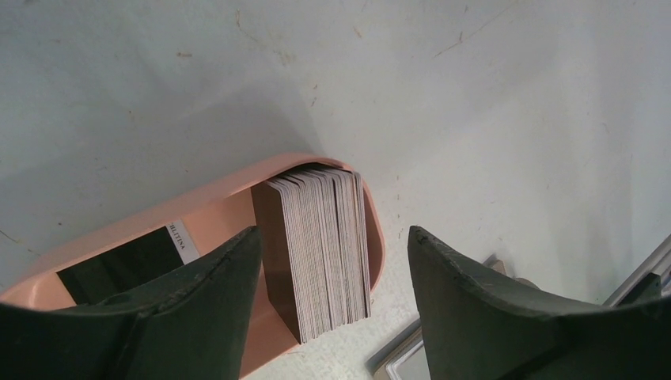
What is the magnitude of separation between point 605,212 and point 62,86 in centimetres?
50.6

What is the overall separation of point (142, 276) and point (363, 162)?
15.1 centimetres

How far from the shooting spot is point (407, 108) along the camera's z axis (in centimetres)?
24.3

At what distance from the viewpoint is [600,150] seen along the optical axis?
36.0cm

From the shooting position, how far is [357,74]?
0.723 ft

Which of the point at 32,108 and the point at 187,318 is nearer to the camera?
the point at 187,318

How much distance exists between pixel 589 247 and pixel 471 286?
411 millimetres

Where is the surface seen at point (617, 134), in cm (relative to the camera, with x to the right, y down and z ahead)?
(30.6, -6.3, 36.8)

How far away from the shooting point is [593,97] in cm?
33.5

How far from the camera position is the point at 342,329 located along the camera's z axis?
10.30 inches

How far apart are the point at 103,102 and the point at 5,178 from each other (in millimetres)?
55

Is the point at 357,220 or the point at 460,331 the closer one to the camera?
the point at 460,331

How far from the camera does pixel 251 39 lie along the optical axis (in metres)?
0.188

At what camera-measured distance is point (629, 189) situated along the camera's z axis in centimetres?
40.5

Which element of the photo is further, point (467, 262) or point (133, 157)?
point (133, 157)

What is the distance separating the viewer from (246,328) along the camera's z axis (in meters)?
0.124

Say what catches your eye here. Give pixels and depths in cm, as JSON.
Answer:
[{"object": "black card", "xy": [119, 265], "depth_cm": 18.1}, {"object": "whitish-grey card", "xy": [320, 245], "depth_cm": 17.1}]

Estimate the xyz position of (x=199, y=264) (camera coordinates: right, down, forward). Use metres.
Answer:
(-0.040, 0.021, 0.098)
